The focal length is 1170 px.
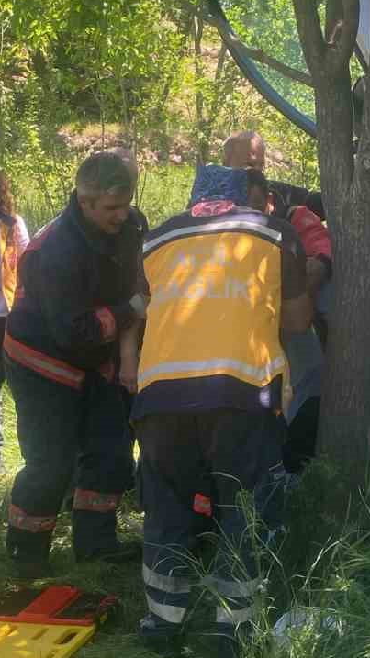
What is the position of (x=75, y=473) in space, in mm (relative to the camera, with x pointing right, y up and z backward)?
(-520, -686, -5538)

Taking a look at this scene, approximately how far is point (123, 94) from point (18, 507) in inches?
311

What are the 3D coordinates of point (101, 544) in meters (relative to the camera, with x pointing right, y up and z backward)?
(-0.38, -0.99, -5.31)

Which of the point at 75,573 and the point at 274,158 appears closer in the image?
the point at 75,573

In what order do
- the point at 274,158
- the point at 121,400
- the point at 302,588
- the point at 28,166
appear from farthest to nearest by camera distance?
the point at 274,158 > the point at 28,166 > the point at 121,400 > the point at 302,588

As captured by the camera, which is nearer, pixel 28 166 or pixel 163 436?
pixel 163 436

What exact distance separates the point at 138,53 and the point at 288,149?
126 inches

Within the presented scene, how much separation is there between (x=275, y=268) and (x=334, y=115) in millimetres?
909

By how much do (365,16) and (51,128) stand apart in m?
7.97

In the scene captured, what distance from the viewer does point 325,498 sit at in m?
4.45

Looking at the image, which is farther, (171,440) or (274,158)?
(274,158)

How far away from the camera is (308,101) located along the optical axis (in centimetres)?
707

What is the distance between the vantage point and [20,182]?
1321 cm

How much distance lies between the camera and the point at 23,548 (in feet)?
16.9

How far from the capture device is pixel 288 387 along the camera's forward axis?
4.50 metres

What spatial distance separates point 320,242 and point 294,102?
2166 millimetres

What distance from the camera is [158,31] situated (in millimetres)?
10613

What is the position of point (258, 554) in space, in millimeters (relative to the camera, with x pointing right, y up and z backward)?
(258, -793, -4072)

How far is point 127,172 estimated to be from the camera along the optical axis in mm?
4856

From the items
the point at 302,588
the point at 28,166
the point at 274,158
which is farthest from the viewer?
the point at 274,158

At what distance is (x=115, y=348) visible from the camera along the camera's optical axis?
5.29 m

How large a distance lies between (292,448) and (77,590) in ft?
3.65

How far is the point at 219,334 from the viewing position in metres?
4.15
